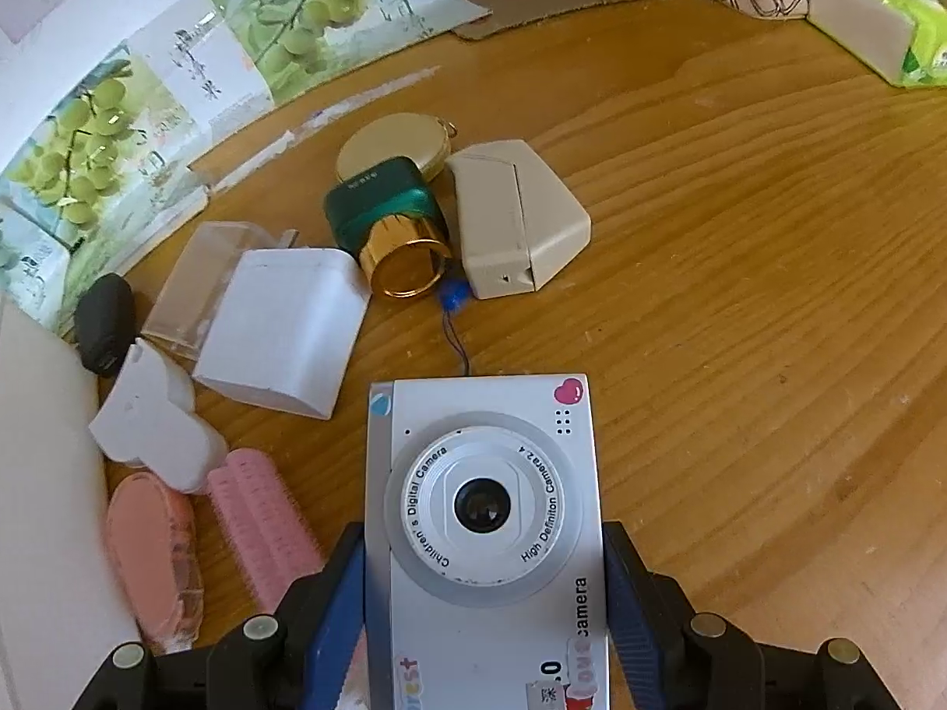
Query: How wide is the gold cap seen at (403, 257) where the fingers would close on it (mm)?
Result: roughly 29 millimeters
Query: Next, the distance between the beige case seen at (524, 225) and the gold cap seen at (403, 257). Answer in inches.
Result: roughly 1.7 inches
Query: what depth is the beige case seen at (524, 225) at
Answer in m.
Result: roughly 0.153 meters
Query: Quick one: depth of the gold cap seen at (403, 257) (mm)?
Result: roughly 155 millimeters
